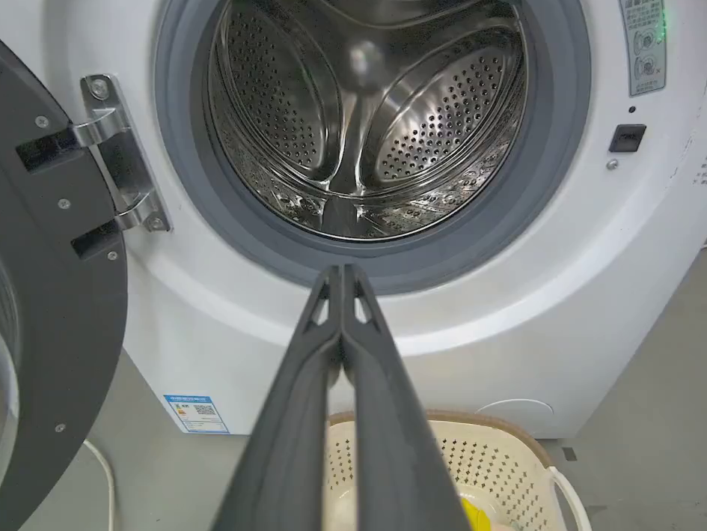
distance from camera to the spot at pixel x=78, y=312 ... 302 millimeters
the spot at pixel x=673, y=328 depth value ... 729 millimeters
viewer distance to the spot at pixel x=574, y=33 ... 255 millimeters
